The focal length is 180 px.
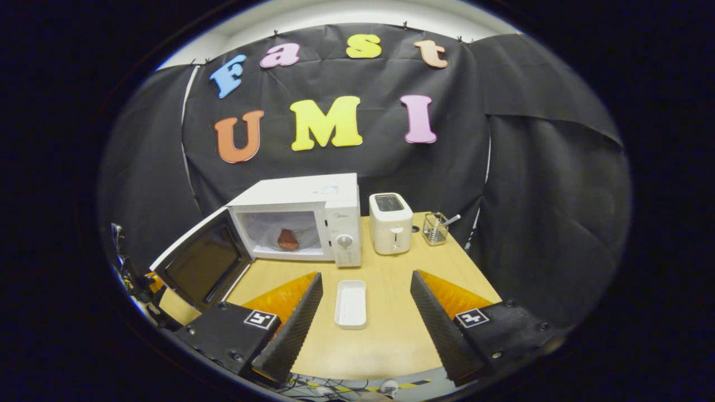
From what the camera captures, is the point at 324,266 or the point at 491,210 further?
the point at 491,210

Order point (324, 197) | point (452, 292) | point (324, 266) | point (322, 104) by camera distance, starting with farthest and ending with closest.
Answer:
1. point (322, 104)
2. point (324, 266)
3. point (324, 197)
4. point (452, 292)

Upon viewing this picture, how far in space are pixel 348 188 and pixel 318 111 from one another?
1.791ft

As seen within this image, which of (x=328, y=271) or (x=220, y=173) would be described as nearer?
(x=328, y=271)

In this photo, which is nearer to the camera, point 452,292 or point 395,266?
point 452,292

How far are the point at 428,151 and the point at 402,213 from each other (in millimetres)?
494

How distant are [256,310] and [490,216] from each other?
3.767ft

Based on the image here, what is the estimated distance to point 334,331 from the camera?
1.026 ft

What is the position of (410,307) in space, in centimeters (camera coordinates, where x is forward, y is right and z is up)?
(37.0, 13.0, -29.5)

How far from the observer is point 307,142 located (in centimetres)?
80.3

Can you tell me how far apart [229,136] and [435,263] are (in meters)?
1.166

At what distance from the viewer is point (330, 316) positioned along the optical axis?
0.357 metres

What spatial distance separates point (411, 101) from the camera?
0.726 metres

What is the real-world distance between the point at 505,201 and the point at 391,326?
2.868ft

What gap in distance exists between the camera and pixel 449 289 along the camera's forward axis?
0.330 ft

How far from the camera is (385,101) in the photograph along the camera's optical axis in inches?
29.29

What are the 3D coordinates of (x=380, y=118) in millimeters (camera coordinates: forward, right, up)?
(780, 101, 486)

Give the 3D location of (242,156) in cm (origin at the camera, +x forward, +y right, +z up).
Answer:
(76.3, -61.5, 29.1)

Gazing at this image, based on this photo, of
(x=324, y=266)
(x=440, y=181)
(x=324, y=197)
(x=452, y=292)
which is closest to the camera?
(x=452, y=292)

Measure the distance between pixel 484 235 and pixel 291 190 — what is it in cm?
111.6

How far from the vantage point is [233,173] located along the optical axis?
0.797 metres

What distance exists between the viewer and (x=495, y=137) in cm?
69.5

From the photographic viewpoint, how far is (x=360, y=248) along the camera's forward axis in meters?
0.494
